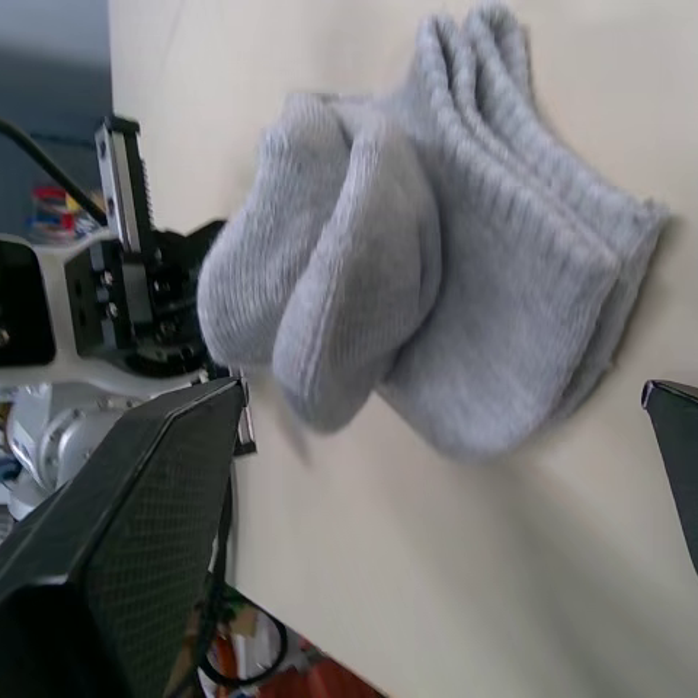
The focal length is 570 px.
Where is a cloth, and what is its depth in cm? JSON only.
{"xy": [490, 355], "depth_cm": 12.5}
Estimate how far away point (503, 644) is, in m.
0.14
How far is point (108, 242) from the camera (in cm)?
19.0
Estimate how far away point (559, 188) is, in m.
0.11
